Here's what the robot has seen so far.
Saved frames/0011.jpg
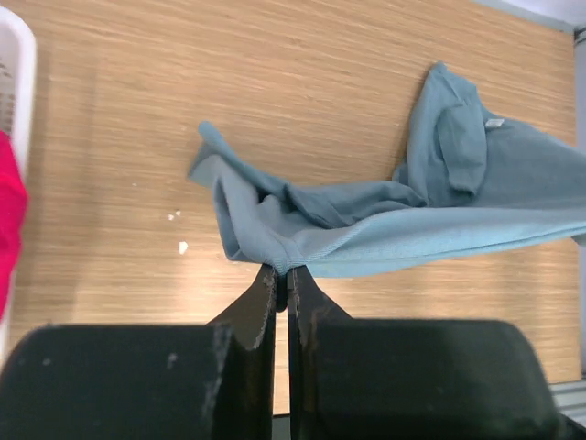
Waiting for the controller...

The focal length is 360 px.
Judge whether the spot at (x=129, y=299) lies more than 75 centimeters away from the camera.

Nope.

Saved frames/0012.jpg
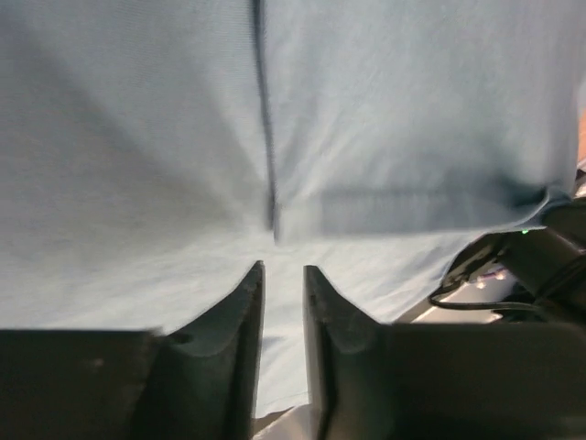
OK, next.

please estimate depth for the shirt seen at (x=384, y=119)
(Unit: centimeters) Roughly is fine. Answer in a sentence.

Along the camera's viewing axis, the shirt seen at (x=384, y=119) is 17 centimeters out.

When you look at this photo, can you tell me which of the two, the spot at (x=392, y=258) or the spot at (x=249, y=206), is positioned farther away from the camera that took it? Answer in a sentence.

When the spot at (x=392, y=258) and the spot at (x=249, y=206) are compared by camera distance, the farther is the spot at (x=392, y=258).

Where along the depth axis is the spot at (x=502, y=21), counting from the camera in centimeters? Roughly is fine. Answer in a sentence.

As far as I can tell, the spot at (x=502, y=21) is 16 centimeters from the camera.

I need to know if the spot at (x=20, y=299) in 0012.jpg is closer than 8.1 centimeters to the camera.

Nope.

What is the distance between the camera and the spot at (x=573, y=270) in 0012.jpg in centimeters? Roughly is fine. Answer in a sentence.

From where the picture was taken, the spot at (x=573, y=270) in 0012.jpg is about 34 centimeters away.

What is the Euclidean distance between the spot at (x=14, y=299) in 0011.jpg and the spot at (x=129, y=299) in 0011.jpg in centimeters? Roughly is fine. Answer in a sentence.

The spot at (x=14, y=299) in 0011.jpg and the spot at (x=129, y=299) in 0011.jpg sit about 12 centimeters from each other.

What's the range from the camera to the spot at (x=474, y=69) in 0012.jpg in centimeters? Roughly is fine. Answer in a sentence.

Measured from the camera, the spot at (x=474, y=69) in 0012.jpg is 18 centimeters away.

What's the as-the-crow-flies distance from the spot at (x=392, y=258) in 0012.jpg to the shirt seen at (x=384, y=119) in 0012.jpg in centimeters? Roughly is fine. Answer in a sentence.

Between the spot at (x=392, y=258) in 0012.jpg and the shirt seen at (x=384, y=119) in 0012.jpg, the distance is 15 centimeters.

